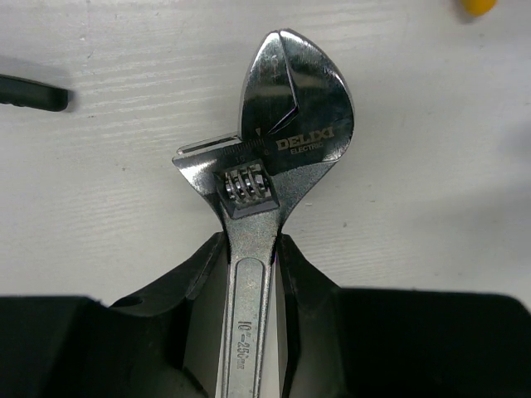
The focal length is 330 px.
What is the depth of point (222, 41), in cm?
13.4
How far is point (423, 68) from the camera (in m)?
0.149
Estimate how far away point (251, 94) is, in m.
0.106
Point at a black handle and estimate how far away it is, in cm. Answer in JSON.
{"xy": [17, 91], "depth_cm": 12.3}
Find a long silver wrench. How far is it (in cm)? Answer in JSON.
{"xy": [253, 174], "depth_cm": 11.7}
